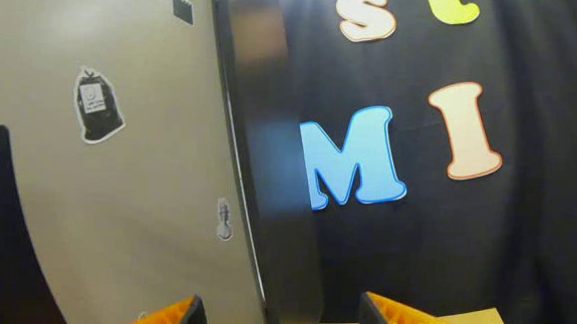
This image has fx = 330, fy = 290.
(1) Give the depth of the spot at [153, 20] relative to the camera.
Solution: 0.237 meters
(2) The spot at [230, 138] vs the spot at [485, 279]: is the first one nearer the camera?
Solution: yes
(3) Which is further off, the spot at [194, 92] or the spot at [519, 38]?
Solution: the spot at [519, 38]
